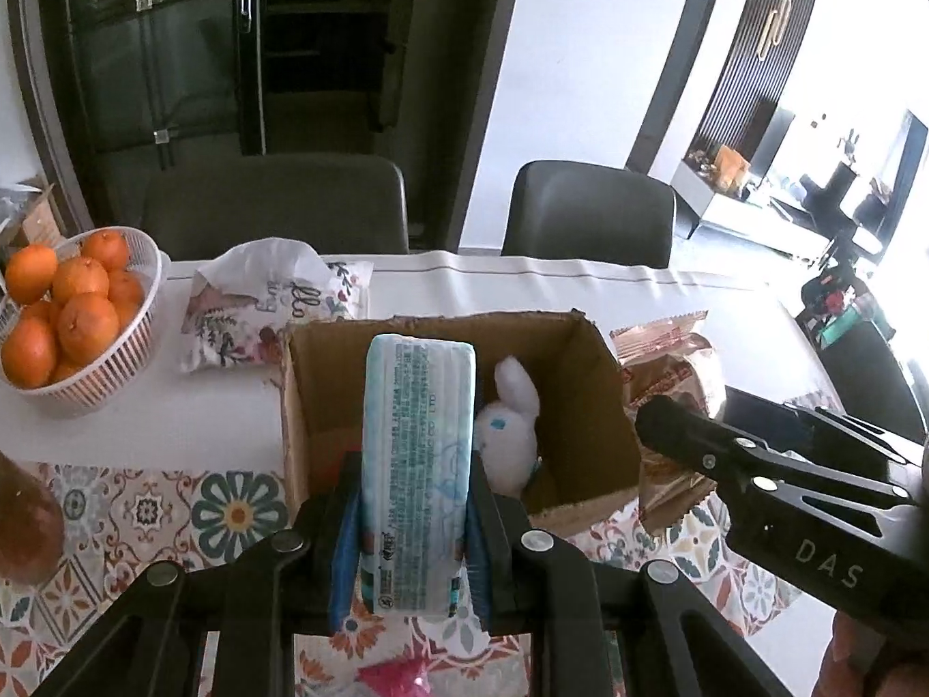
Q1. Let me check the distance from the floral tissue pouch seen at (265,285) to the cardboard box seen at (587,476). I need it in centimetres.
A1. About 35.2 cm

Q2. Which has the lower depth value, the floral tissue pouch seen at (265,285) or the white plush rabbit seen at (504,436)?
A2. The white plush rabbit

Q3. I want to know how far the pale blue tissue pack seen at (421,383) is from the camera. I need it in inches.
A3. About 3.7 in

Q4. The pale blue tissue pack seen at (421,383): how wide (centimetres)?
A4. About 2.5 cm

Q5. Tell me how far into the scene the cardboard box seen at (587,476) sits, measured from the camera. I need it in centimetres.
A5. About 32.4 cm

